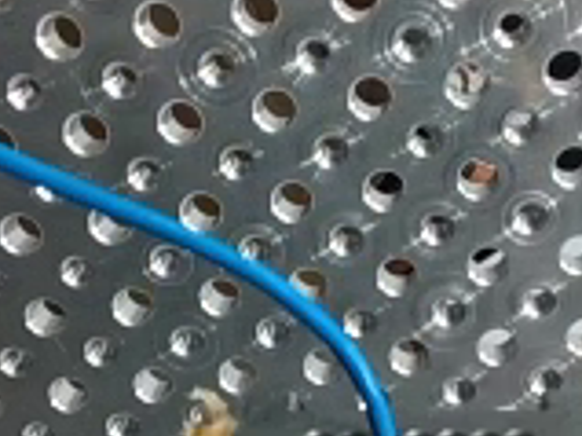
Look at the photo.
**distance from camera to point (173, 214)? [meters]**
That's 0.243 meters.

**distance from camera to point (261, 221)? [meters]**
That's 0.241 meters.

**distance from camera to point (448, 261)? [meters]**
That's 0.239 meters.

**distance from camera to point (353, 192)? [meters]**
That's 0.236 meters.

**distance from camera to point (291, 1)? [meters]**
That's 0.224 meters.

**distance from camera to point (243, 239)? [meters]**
That's 0.242 meters.

